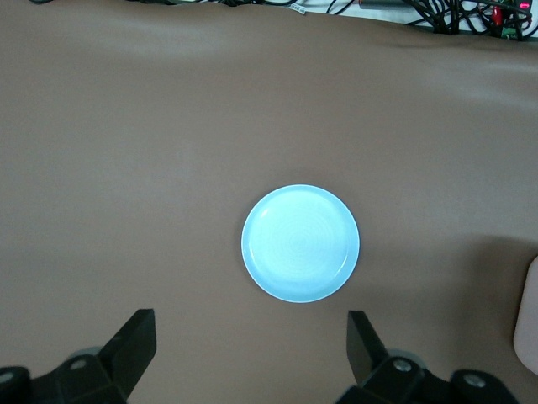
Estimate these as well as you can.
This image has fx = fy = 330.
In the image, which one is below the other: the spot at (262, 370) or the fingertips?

the spot at (262, 370)

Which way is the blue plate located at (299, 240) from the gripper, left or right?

right

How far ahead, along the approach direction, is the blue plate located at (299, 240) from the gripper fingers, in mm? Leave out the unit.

362

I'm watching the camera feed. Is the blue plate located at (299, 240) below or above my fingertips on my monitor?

above

